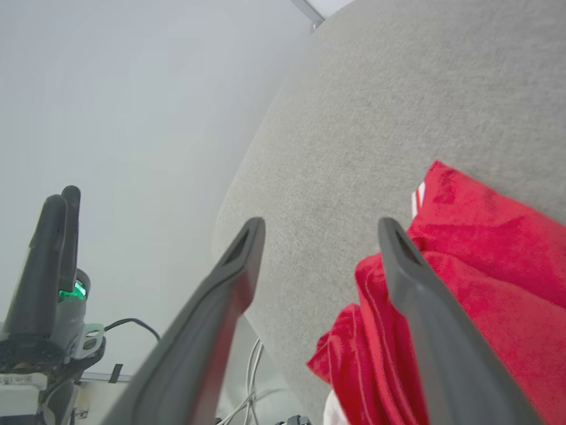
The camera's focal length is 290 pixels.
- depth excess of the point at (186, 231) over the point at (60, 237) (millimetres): 649
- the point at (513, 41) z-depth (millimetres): 180
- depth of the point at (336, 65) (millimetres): 381
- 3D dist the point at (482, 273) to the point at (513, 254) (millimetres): 17
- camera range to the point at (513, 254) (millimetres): 125
